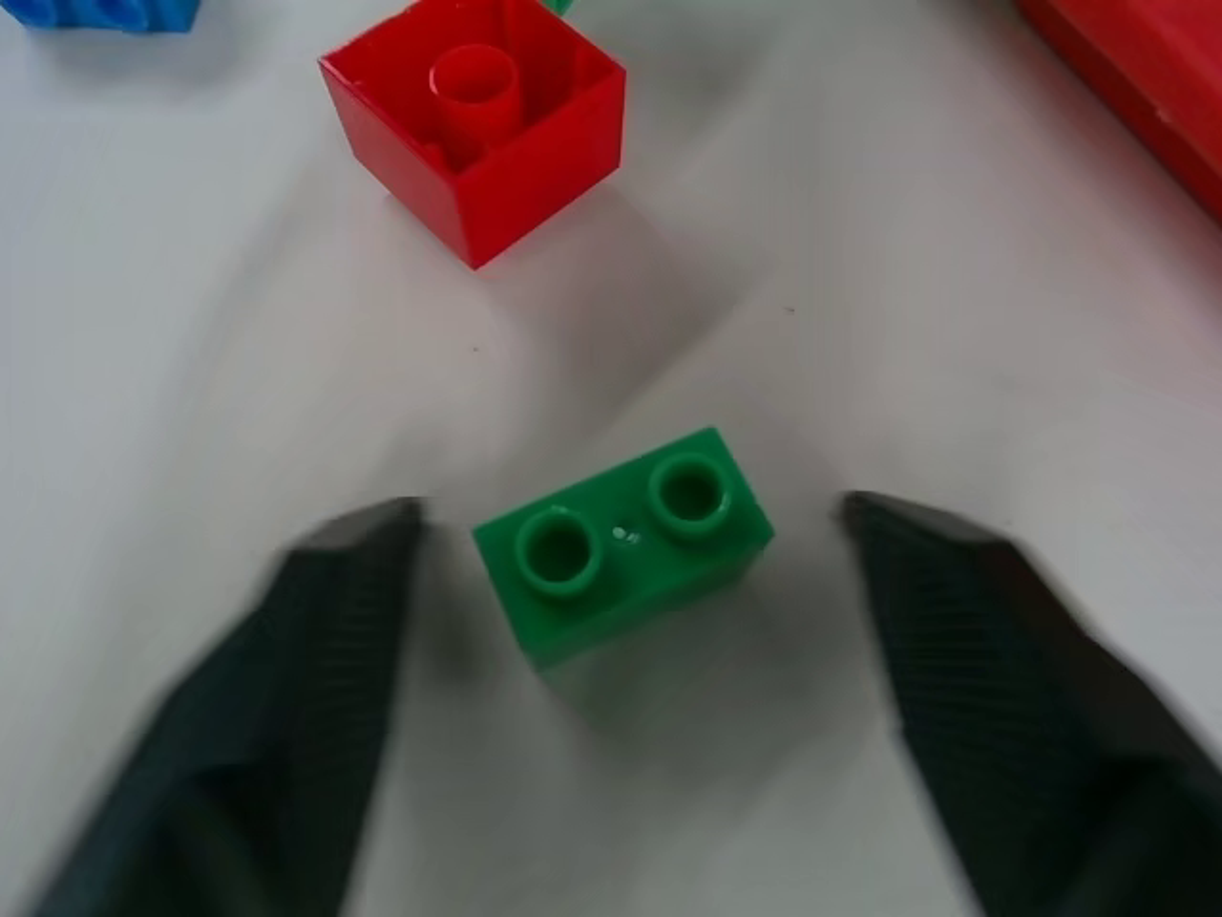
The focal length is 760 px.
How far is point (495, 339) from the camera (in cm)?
12.9
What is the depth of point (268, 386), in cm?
12.5
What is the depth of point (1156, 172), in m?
0.14
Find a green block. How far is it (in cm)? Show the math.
Position in the image: (669, 526)
Edges: (500, 602), (750, 491)
Apparent size = sqrt((750 - 500)^2 + (602 - 491)^2) = 274 px
Actual size: about 3.4 cm
Depth = focal length * actual size / apparent size = 760 * 3.4 / 274 = 9.4 cm
